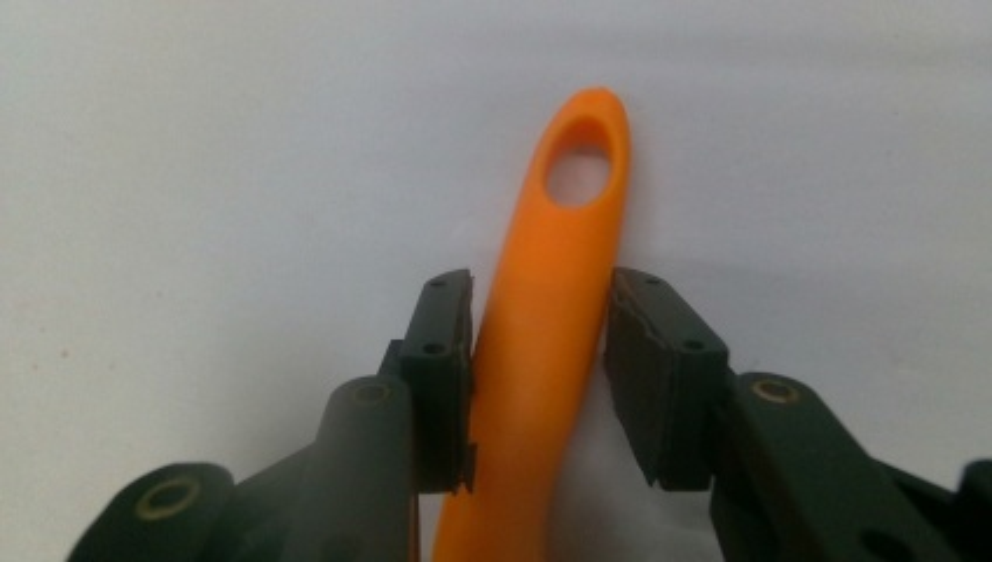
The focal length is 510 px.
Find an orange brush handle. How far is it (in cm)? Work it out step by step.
Pixel: (541, 321)
Edge pixels: (485, 317), (595, 342)
Size in pixels = √((595 - 485)² + (342 - 317)²) = 113 px
True size ≈ 2.0 cm
Depth = focal length × true size / size in pixels = 510 × 2.0 / 113 = 9.0 cm
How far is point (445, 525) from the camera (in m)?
0.084
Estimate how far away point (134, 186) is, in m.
0.148
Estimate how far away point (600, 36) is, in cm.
13.8
